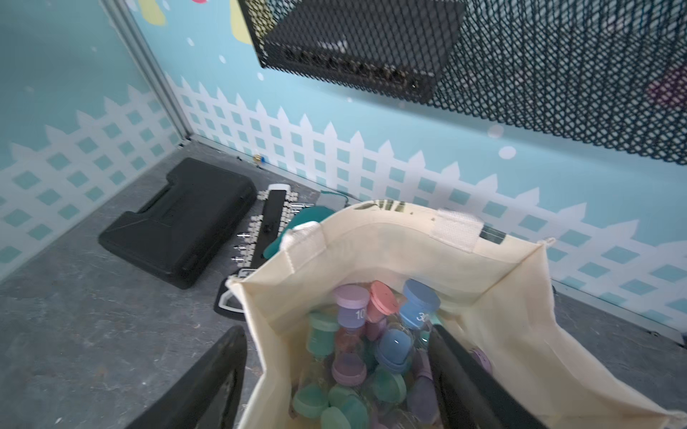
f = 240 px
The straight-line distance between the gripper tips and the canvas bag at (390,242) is 17.4 cm.
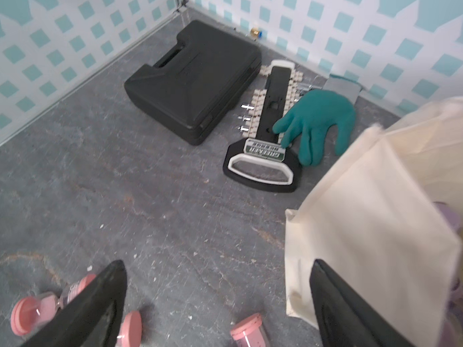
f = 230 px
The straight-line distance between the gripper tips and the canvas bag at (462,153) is 22.3 cm.
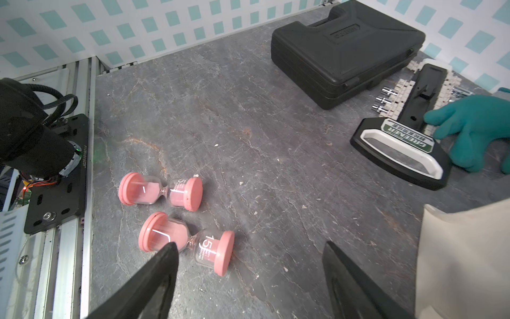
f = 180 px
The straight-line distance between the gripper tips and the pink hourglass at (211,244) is 11.4 cm.
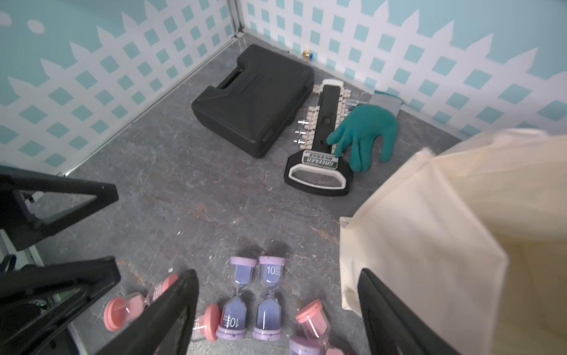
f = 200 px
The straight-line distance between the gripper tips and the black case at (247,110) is 36.7 cm.
